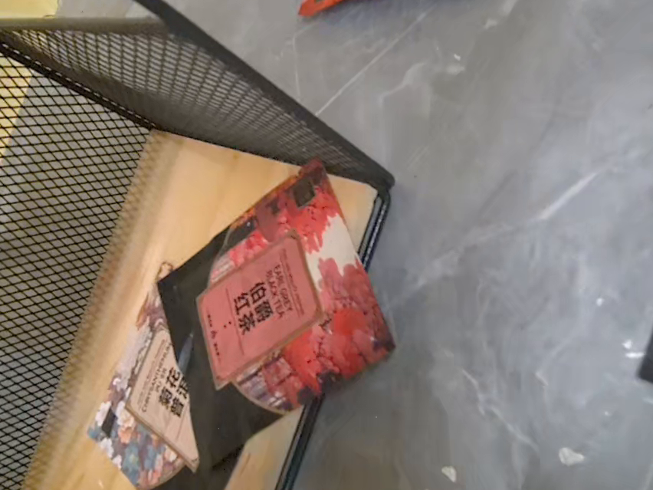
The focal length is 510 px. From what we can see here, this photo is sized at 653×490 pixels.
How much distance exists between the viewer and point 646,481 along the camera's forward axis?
0.12 m

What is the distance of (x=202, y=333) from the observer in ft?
0.66

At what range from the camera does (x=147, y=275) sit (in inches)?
9.78

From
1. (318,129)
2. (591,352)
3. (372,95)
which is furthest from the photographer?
(372,95)

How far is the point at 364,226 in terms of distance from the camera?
0.608ft

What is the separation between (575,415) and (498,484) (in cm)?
3.0

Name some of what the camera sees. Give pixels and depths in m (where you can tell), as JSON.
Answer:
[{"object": "shelf", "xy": [3, 224]}, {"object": "table", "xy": [520, 305], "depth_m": 0.151}]

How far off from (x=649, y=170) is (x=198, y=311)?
16.3cm

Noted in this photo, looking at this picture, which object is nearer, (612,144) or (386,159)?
(612,144)

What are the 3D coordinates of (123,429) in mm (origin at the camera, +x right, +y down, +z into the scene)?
(-84, 74, 224)

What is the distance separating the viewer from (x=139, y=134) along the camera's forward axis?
28.6 cm

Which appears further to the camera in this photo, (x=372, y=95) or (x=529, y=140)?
(x=372, y=95)

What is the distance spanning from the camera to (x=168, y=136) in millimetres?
273

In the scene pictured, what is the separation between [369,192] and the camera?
0.18m

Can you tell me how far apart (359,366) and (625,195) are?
93 mm

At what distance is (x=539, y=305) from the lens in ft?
0.48

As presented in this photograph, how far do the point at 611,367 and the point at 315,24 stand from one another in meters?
0.19

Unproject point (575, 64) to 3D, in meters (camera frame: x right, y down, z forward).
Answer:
(0.081, -0.054, 0.160)
